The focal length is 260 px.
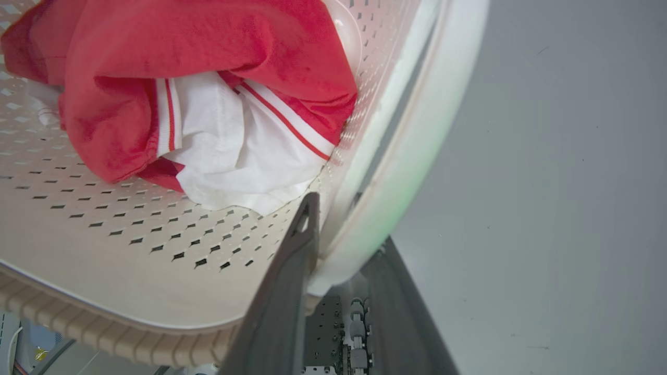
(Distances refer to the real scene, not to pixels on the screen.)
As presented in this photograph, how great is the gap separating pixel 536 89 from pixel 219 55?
1.392ft

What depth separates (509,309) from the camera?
0.374m

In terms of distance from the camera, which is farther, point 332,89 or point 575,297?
point 575,297

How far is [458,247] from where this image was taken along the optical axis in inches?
14.63

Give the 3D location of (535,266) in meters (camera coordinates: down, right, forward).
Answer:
(0.120, 0.300, 0.362)

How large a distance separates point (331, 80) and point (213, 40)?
0.247ft

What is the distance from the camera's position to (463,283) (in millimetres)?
377

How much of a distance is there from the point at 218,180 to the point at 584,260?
49.7 cm

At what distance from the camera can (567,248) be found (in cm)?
35.5

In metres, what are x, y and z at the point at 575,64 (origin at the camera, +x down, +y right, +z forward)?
(-0.182, 0.369, 0.364)

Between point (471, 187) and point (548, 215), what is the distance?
12.0 cm

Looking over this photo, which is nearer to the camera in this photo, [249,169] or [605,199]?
[249,169]

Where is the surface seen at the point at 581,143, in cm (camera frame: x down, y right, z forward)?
(-5.9, 35.9, 34.9)

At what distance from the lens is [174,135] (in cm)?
16.9

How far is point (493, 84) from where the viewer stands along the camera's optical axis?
0.362 meters

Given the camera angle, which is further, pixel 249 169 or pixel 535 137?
pixel 535 137

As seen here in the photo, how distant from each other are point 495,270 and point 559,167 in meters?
0.173

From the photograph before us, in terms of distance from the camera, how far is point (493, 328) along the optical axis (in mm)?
382

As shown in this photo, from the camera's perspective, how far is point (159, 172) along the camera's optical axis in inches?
7.46

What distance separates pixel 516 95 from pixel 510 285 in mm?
279

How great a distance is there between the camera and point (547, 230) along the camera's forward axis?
35.7 centimetres
